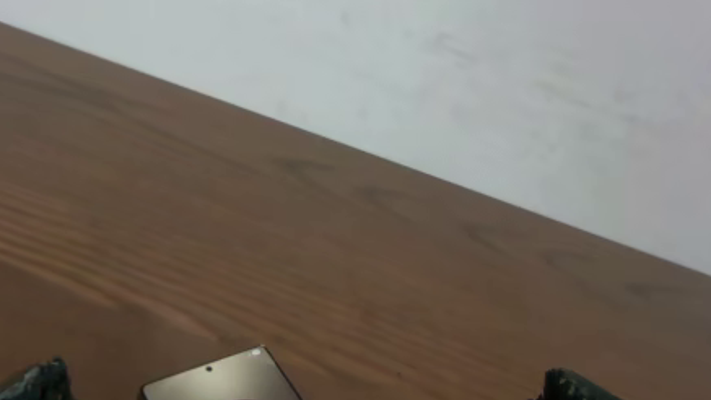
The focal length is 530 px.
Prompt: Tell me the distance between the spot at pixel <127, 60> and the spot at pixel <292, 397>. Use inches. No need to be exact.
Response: 18 in

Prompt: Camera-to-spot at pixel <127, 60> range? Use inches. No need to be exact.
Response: 23 in

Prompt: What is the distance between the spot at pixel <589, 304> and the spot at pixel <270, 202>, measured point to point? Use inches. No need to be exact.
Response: 13 in

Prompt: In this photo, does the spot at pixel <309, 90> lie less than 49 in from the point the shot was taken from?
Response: yes

